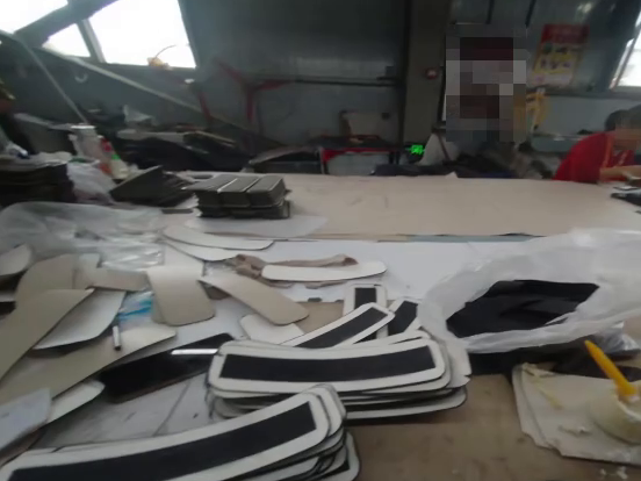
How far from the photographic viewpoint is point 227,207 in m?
1.158

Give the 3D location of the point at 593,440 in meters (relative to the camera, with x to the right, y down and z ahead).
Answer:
(0.290, 0.282, 0.295)

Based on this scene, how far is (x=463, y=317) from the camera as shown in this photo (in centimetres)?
51.2

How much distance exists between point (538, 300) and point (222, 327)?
518 millimetres

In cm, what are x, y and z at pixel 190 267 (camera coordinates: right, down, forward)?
(-26.1, 8.4, 83.1)

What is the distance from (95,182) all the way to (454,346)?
1296 millimetres

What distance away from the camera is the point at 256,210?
116.2cm

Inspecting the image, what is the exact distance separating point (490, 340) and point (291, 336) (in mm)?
305

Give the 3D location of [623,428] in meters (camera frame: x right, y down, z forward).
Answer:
(0.310, 0.253, 0.281)

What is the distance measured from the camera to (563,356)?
43.7 centimetres

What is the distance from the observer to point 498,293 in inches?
22.03

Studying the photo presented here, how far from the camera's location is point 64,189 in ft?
4.070

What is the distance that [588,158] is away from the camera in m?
1.790

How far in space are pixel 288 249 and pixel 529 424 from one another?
2.268 ft

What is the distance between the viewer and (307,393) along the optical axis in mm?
339

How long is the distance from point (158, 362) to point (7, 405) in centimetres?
14.8

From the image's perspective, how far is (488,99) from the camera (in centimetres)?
408.8
